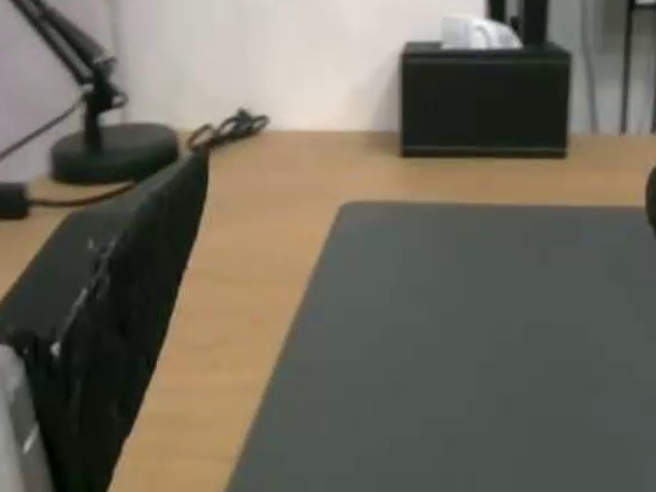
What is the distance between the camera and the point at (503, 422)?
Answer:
The camera is 11.6 in from the point at (503, 422).
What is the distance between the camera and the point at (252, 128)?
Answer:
The camera is 31.6 in from the point at (252, 128).
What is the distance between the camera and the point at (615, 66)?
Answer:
The camera is 107.9 in from the point at (615, 66).
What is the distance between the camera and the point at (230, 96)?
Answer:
The camera is 33.0 in from the point at (230, 96).
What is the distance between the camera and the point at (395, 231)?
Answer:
The camera is 19.5 in from the point at (395, 231).
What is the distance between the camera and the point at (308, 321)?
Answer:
The camera is 15.2 in from the point at (308, 321).
